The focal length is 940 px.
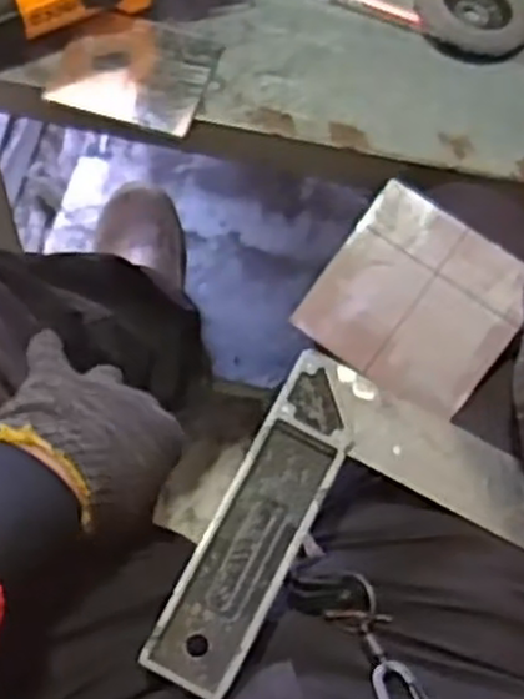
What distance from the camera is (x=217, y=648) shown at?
0.454 meters

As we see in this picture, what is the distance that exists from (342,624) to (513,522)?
107 millimetres

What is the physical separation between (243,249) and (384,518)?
67.5 centimetres

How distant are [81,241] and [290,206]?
0.845 feet

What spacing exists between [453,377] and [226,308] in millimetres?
603

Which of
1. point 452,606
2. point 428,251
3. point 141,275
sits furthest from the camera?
point 141,275

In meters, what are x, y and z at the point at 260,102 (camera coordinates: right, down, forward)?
(-0.002, -0.181, 0.719)

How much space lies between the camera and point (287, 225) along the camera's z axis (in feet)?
3.815

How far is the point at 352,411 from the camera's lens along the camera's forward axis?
506 mm

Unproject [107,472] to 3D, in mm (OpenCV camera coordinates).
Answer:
(-78, 63, 471)

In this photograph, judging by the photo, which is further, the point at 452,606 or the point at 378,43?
the point at 378,43

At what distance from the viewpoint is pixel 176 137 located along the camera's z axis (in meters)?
0.710

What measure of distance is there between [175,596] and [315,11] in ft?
1.628

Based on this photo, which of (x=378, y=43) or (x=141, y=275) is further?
(x=141, y=275)

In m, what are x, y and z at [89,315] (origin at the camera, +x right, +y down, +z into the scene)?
(-0.147, -0.028, 0.796)

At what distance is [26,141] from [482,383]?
1021 mm

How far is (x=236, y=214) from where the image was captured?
46.30 inches

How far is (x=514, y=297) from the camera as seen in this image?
524mm

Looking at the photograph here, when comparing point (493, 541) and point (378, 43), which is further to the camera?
point (378, 43)

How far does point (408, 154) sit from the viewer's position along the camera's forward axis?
2.315 ft

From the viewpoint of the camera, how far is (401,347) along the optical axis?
1.773 feet

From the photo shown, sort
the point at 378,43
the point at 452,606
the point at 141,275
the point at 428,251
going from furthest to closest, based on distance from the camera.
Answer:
1. the point at 141,275
2. the point at 378,43
3. the point at 428,251
4. the point at 452,606

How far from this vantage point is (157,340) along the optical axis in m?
0.912
